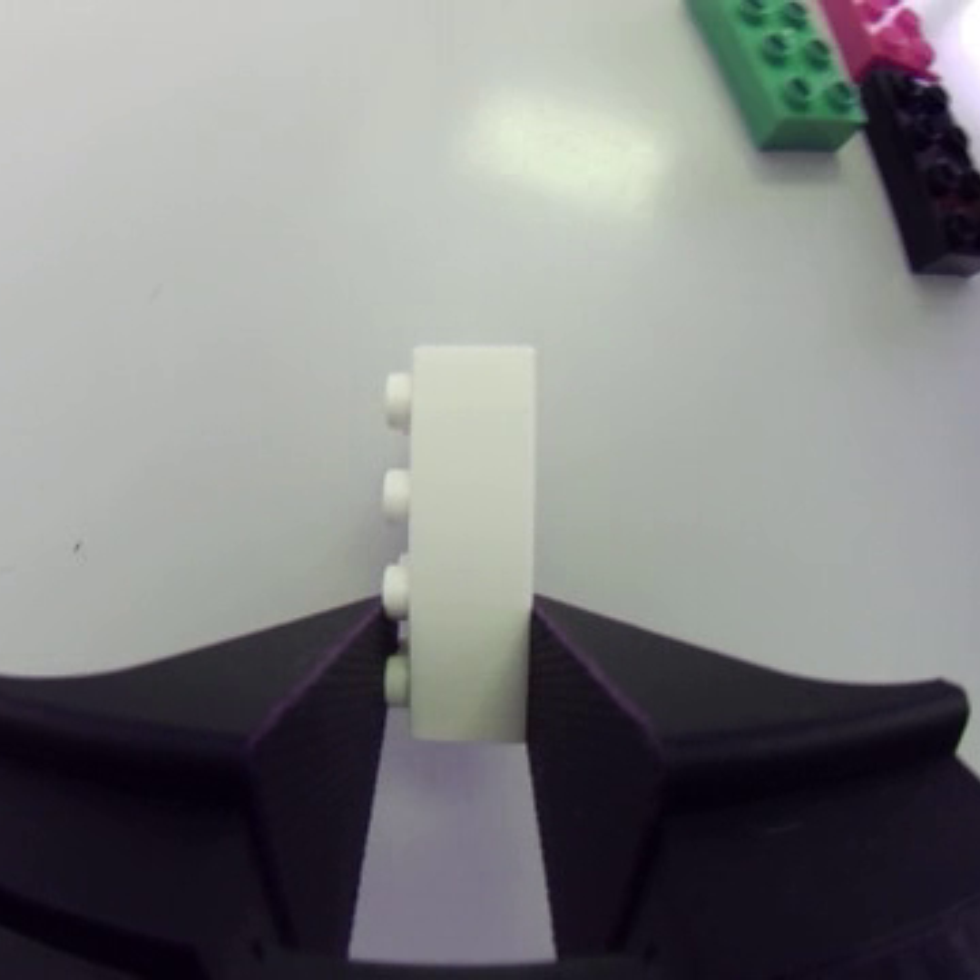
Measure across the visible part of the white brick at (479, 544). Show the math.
Real size ≈ 2.3 cm
Opposite edges: (406, 544), (534, 544)
Size in the image = 534 − 406 = 128 px
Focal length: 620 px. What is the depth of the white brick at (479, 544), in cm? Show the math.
Distance from the camera = focal length × real size / size in the image = 620 × 2.3 / 128 = 11.1 cm
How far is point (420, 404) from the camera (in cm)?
10.8
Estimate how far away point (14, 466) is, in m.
0.145
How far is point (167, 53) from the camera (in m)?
0.156
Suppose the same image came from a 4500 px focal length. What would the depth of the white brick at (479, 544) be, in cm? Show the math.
Distance from the camera = focal length × real size / size in the image = 4500 × 2.3 / 128 = 80.9 cm
